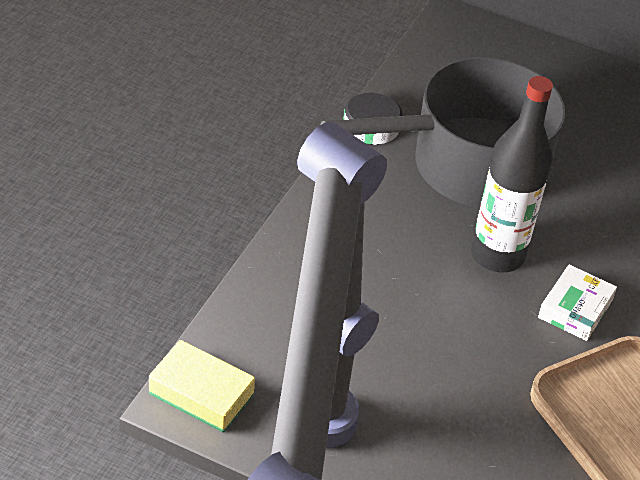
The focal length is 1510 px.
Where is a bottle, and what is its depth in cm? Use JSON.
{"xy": [515, 185], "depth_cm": 193.2}
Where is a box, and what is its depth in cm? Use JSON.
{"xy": [577, 302], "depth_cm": 198.2}
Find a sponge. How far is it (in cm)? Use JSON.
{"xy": [201, 386], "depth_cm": 181.8}
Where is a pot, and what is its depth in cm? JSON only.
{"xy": [470, 114], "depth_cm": 225.8}
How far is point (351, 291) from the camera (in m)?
1.631
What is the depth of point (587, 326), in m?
1.956
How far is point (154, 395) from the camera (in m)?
1.841
